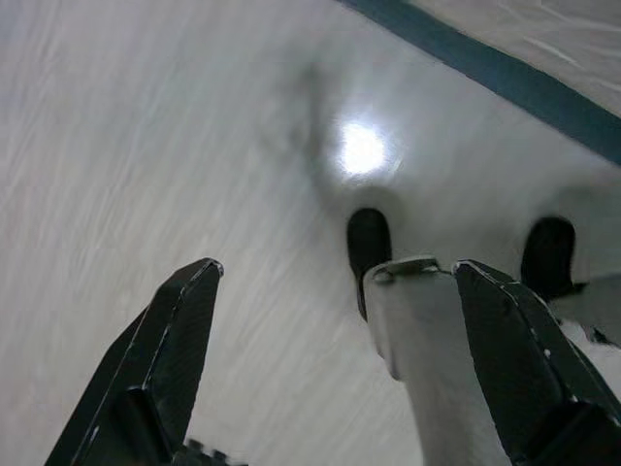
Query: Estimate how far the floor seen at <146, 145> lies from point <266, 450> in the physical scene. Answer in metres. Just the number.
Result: 0.586
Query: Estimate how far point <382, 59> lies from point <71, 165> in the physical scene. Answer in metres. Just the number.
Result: 0.523
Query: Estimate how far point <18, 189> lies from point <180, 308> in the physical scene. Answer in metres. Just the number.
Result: 0.763
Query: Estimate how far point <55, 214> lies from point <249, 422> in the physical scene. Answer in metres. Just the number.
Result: 0.505
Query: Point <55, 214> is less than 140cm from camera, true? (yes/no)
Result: Yes
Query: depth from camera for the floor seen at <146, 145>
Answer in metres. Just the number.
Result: 0.627
